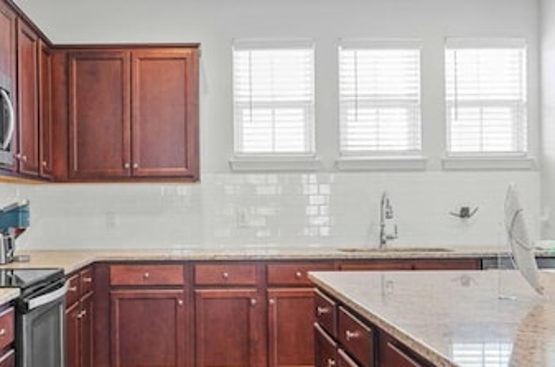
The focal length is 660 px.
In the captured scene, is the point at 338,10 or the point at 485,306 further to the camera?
the point at 338,10

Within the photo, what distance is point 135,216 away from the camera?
4.79 m

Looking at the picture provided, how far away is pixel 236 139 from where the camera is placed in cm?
492

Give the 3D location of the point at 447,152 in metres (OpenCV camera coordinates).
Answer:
(1.26, -0.23, 5.14)

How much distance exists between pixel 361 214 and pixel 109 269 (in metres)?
1.95

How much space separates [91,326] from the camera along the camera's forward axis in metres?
3.98

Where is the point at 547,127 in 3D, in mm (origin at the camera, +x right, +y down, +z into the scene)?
(1975, -409, 5154)

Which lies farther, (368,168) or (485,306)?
(368,168)

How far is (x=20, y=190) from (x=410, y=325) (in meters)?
3.57

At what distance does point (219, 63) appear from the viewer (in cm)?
492

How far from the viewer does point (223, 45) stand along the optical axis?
194 inches

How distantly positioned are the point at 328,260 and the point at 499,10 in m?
2.42

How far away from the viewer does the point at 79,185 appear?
473cm

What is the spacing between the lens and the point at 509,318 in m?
1.78

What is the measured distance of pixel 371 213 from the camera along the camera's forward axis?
5041mm

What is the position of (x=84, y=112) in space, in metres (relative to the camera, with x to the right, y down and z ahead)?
(-1.32, -0.49, 4.41)

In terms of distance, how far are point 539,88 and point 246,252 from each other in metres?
2.65

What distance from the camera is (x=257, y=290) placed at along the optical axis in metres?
4.22

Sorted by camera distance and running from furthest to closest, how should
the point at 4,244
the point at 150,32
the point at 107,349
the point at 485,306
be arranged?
the point at 150,32 > the point at 107,349 > the point at 4,244 > the point at 485,306

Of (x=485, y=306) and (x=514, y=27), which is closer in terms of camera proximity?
(x=485, y=306)

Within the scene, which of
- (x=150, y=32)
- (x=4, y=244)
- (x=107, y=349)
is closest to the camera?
(x=4, y=244)

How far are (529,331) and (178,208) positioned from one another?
3.49m

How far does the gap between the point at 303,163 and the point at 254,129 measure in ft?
1.47
